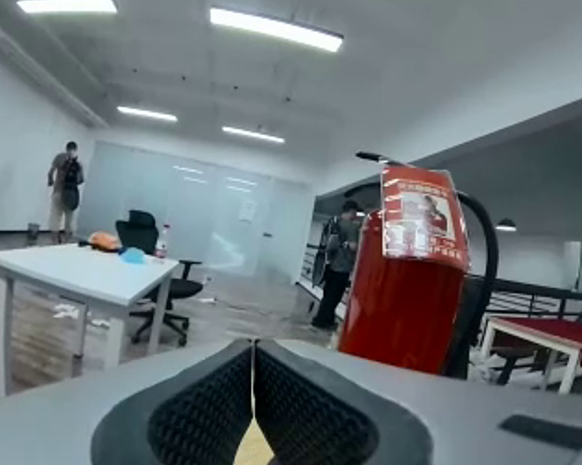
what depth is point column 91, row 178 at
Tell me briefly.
It's roughly 5.32 metres from the lens.
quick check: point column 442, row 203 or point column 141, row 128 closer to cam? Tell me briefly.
Pretty sure it's point column 442, row 203.
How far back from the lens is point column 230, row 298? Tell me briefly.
The camera is 4.03 metres from point column 230, row 298.
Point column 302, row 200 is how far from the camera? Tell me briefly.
Its depth is about 6.20 metres.
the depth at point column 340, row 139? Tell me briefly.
The depth is 5.71 metres.
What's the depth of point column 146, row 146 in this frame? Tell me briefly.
Roughly 5.55 metres from the viewpoint.
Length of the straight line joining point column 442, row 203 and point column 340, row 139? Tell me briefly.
Best guess: 5.82 metres.
